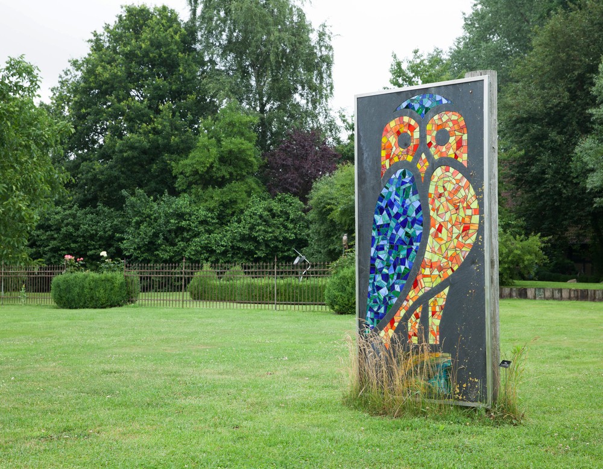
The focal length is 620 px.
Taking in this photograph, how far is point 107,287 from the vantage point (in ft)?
68.3

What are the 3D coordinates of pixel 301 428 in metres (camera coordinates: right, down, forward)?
(0.00, 1.78, 5.67)

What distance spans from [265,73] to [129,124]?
8725 millimetres

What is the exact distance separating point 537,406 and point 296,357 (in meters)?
4.25

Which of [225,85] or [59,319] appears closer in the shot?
[59,319]

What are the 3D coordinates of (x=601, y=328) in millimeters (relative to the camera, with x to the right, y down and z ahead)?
(6650, 2092, 13695)

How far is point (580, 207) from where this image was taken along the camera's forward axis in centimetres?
2845

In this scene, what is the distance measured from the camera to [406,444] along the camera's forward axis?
5121 millimetres

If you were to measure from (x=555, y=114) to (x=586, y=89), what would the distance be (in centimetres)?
164

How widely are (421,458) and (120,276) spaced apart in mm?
17969

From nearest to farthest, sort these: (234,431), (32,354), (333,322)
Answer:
1. (234,431)
2. (32,354)
3. (333,322)

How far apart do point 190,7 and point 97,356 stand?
33073mm

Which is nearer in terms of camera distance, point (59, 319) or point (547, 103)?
point (59, 319)

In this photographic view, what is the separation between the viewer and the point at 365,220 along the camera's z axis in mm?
6609

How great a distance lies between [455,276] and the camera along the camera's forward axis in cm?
600

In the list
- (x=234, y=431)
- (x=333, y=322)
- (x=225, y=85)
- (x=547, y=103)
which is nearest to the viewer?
(x=234, y=431)

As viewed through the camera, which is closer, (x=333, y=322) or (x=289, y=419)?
(x=289, y=419)

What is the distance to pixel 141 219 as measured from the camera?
34.9 meters

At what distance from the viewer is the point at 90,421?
595 centimetres

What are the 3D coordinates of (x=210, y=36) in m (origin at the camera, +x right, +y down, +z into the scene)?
(-5.50, -11.93, 37.22)

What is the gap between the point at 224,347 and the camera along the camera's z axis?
11195 mm

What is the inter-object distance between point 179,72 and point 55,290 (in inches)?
785

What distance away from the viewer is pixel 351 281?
17.8m
